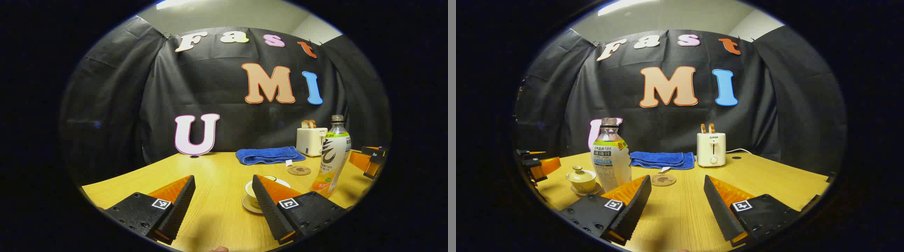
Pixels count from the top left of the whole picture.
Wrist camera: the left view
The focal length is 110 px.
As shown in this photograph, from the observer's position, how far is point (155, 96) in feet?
2.029

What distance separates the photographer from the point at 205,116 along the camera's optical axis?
706 millimetres

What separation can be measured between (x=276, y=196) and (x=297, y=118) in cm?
70.2

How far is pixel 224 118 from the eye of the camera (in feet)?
2.263

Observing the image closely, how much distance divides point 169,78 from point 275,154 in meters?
0.874

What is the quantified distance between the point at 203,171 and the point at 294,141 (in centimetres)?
60.3

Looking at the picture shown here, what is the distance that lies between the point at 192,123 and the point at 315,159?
0.735 metres

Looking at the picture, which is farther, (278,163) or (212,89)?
(212,89)

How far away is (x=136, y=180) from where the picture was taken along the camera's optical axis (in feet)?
0.731

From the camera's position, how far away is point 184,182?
0.379 ft

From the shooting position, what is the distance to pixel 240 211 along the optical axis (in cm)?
14.9

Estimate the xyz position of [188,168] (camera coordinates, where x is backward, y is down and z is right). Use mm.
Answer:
(-394, 176, -137)

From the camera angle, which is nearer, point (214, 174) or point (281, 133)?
point (214, 174)

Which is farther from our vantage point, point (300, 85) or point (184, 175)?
point (300, 85)

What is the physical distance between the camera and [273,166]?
1.306 feet

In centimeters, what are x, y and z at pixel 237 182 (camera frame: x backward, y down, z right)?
(-28.2, 17.5, 3.9)

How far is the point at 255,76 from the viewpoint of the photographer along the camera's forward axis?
629mm

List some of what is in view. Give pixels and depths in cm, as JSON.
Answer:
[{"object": "table", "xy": [217, 210], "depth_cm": 15.6}]
